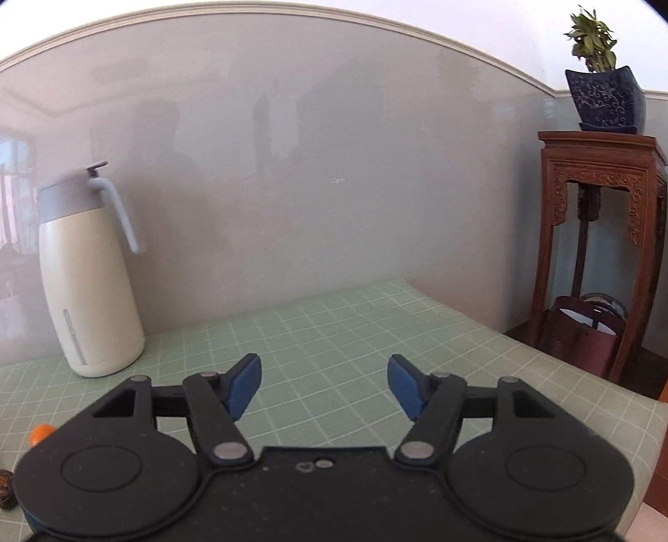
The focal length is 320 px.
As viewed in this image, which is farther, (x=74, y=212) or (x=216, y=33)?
(x=216, y=33)

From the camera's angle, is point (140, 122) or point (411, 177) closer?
point (140, 122)

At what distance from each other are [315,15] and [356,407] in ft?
2.058

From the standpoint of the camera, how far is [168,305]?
0.454 meters

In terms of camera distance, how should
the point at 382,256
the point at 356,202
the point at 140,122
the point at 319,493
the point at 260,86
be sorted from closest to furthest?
the point at 319,493
the point at 140,122
the point at 260,86
the point at 356,202
the point at 382,256

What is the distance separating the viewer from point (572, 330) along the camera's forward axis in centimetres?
57.0

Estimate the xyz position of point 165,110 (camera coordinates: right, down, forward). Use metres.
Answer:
(-0.257, -0.252, 0.392)

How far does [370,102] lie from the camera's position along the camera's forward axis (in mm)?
532

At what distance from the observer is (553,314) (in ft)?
2.127

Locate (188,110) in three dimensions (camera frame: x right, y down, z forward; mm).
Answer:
(-223, -252, 408)

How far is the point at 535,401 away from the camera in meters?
0.069

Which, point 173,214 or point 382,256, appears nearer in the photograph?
point 173,214

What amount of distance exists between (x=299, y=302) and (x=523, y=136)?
0.793m

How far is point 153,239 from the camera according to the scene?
42.7 centimetres

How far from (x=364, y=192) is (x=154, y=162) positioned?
364 millimetres

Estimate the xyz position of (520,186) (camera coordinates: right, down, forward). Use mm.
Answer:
(535, -247, 773)

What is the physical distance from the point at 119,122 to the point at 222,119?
167mm

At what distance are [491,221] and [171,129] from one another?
731 mm

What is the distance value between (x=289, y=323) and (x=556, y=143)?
2.285 ft

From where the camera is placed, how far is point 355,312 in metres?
0.479

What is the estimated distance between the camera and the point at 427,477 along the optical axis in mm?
47

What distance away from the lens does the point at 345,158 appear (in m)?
0.536

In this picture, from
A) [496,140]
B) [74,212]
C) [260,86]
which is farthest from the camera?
[496,140]
